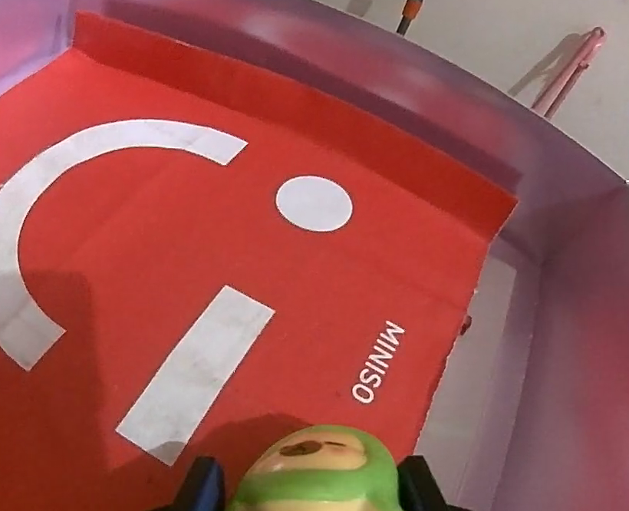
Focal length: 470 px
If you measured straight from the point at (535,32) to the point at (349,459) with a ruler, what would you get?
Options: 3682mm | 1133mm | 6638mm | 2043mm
1133mm
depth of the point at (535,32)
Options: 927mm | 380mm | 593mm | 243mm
927mm
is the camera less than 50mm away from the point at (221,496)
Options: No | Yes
No
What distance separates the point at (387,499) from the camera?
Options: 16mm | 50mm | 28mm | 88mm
88mm
